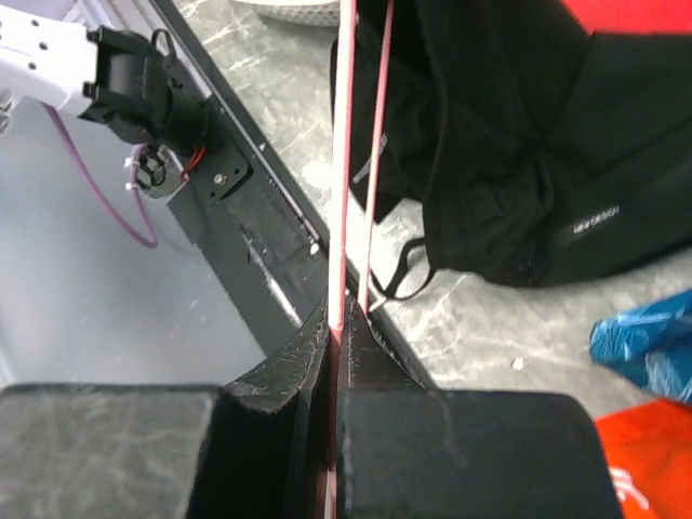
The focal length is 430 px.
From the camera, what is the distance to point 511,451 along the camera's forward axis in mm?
31

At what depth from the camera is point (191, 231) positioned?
500 millimetres

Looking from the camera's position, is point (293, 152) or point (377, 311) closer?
point (377, 311)

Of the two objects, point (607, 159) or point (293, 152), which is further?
point (293, 152)

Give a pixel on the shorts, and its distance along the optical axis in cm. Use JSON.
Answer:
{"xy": [508, 162], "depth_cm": 31.8}

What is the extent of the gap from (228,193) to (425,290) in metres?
0.248

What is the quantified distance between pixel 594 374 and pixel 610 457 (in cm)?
6.5

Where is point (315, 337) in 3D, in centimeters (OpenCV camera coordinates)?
(-1.0, 2.0, 10.5)

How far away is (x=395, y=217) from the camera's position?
0.423 metres

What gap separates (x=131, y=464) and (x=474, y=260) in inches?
12.44

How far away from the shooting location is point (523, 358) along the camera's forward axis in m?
0.374

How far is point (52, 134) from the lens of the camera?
601mm

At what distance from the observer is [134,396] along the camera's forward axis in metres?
0.033

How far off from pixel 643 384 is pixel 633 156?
18.2cm

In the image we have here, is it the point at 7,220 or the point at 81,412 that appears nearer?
the point at 81,412

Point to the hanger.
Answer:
(344,162)

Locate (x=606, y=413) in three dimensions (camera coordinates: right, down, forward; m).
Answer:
(0.210, 0.130, 0.350)

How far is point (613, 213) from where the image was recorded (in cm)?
30.2

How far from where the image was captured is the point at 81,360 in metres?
0.551
